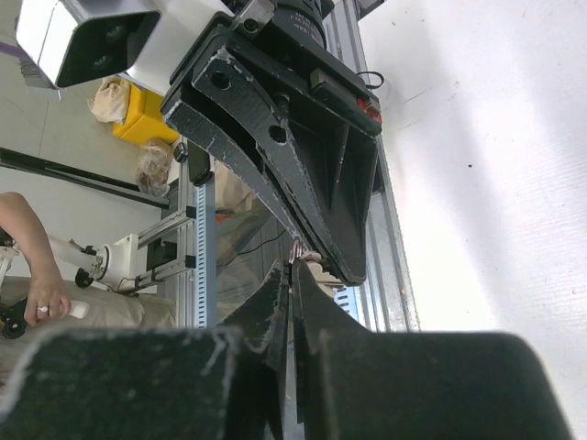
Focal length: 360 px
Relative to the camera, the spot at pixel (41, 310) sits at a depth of 797 mm.
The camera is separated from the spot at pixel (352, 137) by 192 mm.
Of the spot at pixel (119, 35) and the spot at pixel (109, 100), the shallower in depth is the spot at pixel (119, 35).
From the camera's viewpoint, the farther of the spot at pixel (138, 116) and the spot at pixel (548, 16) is the spot at pixel (138, 116).
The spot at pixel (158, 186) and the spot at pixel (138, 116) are 504 mm apart.
